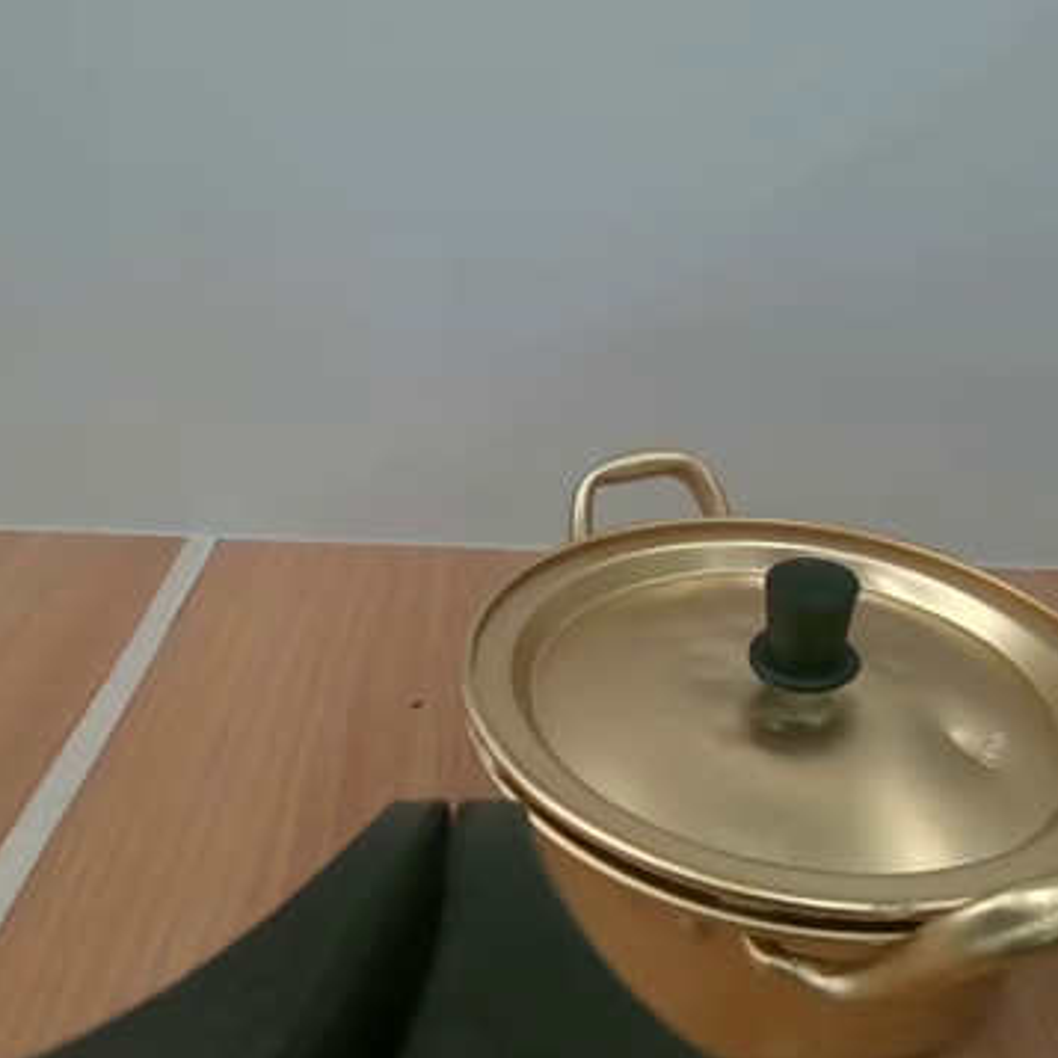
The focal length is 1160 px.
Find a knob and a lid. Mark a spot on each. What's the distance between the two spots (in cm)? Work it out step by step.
Knob: at (807, 656), depth ~ 28.3 cm
Lid: at (792, 721), depth ~ 27.3 cm
Offset across the image ~ 1.5 cm
Depth offset = 28.3 - 27.3 = 1.0 cm
Distance = sqrt(offset across the image**2 + depth offset**2) = sqrt(1.5**2 + 1.0**2) = 1.8 cm
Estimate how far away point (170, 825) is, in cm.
34.3
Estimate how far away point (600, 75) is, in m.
0.414
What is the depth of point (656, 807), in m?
0.252
